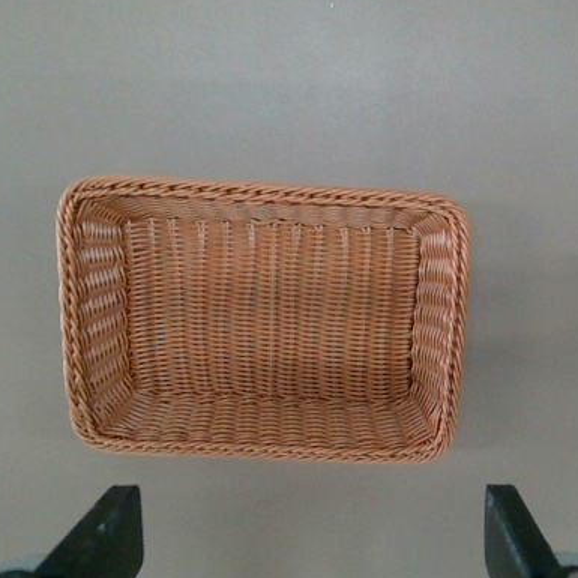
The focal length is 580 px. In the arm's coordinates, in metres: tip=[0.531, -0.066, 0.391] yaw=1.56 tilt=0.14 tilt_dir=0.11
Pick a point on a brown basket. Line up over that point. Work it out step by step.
Brown basket: at (261, 319)
Where the gripper would land: (332, 252)
Gap right in the picture ≈ -0.068 m
Gap up in the picture ≈ -0.061 m
Picture right, in the arm's axes = (cos(yaw), sin(yaw)) = (cos(1.56), sin(1.56)) = (0.011, 1.000)
Picture up, in the arm's axes = (-sin(yaw), cos(yaw)) = (-1.000, 0.011)
Move = gap right × picture right + gap up × picture up = -0.068 × (0.011, 1.000) + (-0.061) × (-1.000, 0.011) = (0.060, -0.069) m
Goal = tip + move = (0.531, -0.066) + (0.060, -0.069) = (0.591, -0.135) m
Length of the move = √(0.060² + (-0.069)²) = 0.091 m
Already lined up (within 0.02 m)? 0.091 ≥ 0.02, so no
